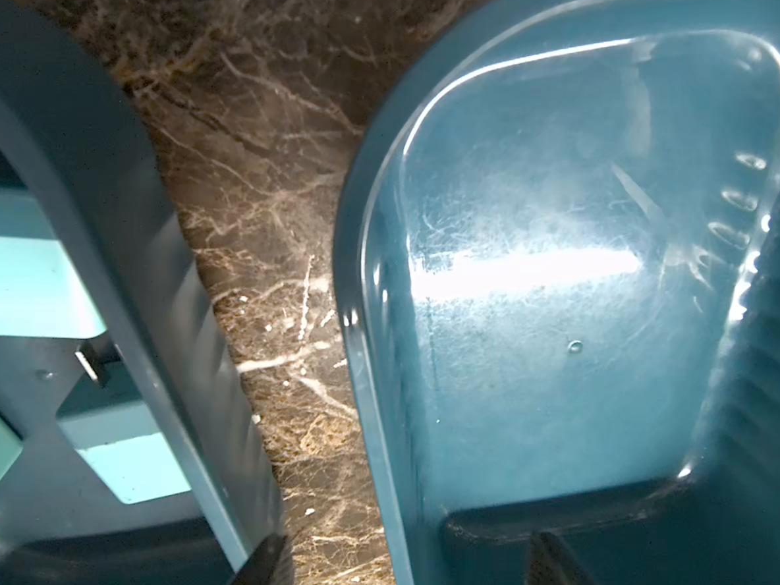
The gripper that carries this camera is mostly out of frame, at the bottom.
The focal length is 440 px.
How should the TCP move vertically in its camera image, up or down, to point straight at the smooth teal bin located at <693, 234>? up
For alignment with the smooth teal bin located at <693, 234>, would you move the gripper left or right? right
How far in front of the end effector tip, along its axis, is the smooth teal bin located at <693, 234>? 93 mm
